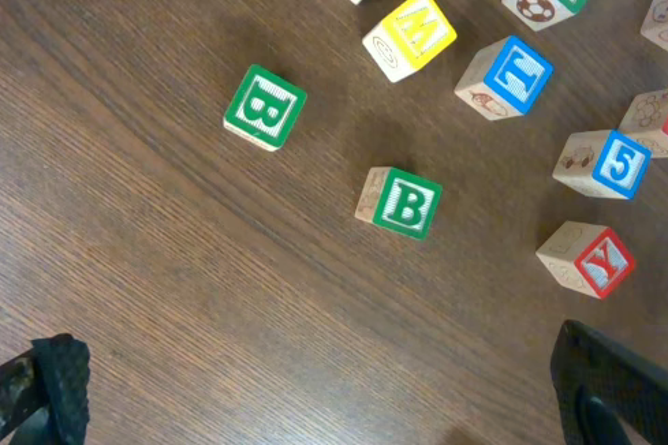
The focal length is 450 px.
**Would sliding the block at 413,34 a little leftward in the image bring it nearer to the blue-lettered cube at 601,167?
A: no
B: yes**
A

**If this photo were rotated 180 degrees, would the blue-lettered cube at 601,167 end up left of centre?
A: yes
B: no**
A

